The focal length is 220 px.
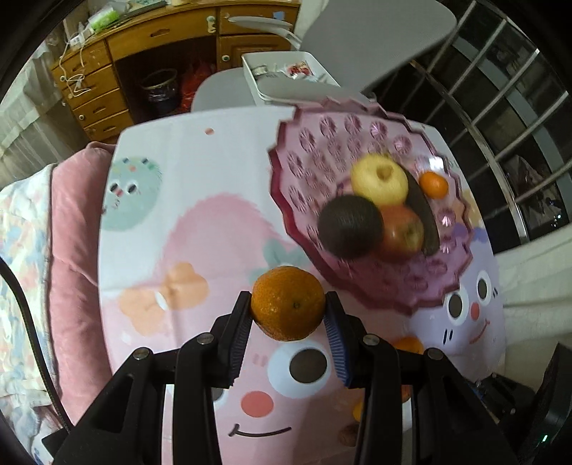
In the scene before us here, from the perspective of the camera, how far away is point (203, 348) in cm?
7.0

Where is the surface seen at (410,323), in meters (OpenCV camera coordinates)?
(0.161, 0.104, 0.236)

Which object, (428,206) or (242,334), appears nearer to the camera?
(242,334)

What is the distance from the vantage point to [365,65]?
0.38m

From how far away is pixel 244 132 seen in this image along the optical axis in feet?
0.93

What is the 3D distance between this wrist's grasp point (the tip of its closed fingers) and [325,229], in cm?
6.5

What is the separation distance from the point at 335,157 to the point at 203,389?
0.932ft

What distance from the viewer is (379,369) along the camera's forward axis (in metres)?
0.06

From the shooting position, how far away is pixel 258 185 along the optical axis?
0.26 meters

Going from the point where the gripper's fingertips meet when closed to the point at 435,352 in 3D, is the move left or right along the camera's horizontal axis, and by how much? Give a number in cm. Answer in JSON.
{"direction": "right", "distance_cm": 5.7}

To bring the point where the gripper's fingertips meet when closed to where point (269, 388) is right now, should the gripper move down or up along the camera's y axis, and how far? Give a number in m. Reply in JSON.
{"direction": "down", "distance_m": 0.116}

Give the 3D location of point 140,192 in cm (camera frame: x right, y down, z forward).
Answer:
(-18.4, -6.3, 23.2)

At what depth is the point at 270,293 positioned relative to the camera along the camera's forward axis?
0.10 meters

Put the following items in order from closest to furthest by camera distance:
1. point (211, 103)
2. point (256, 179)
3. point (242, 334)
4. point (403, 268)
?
point (242, 334) → point (403, 268) → point (256, 179) → point (211, 103)

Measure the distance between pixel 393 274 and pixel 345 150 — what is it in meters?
0.17

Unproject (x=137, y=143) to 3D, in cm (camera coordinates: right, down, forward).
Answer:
(-22.2, -15.0, 25.2)

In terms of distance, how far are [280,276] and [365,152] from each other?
0.837 ft

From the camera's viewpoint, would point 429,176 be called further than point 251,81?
No

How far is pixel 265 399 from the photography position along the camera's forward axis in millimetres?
188

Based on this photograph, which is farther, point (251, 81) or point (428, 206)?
point (251, 81)

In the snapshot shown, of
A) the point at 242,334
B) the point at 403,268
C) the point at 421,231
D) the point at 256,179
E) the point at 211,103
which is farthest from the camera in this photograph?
the point at 211,103

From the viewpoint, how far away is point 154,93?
87.7 centimetres

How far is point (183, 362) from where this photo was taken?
0.06m

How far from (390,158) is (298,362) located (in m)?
0.26

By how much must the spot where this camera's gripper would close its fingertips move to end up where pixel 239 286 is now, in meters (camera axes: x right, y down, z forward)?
(-0.047, 0.010, 0.090)

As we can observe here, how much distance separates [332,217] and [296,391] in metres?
0.18

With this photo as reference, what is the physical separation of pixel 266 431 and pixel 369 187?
0.967 feet
